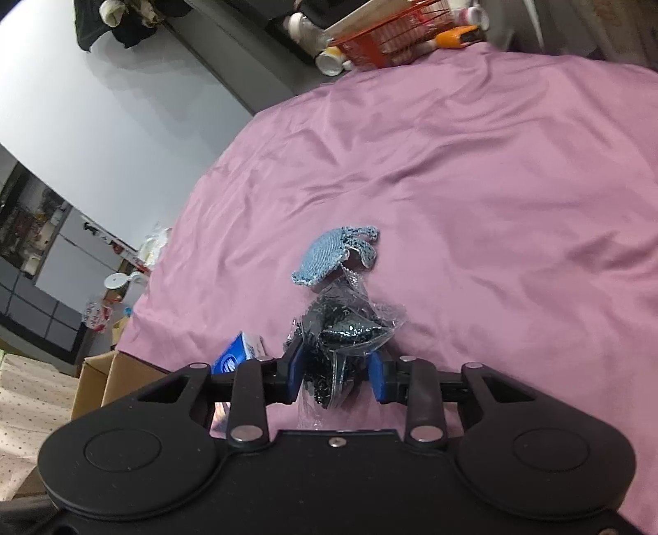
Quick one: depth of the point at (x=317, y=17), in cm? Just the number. 33.9
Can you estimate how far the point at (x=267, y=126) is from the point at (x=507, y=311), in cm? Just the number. 47.8
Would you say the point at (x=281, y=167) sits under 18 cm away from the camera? No
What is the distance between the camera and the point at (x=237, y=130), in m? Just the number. 1.427
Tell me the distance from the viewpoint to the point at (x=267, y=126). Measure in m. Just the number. 0.477
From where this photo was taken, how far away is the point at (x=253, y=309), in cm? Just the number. 26.6
